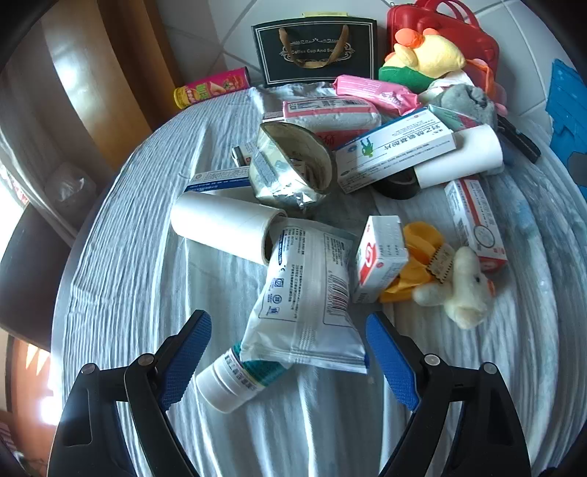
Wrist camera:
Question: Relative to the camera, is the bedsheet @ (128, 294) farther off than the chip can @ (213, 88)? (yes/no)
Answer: no

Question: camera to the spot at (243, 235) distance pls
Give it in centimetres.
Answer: approx. 16.0cm

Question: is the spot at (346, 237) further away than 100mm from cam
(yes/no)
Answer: yes

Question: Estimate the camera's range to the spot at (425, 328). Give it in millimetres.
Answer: approx. 136mm

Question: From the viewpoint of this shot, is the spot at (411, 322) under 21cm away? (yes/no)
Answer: yes

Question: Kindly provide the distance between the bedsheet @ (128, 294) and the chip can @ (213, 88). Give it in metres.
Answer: approx. 0.531m

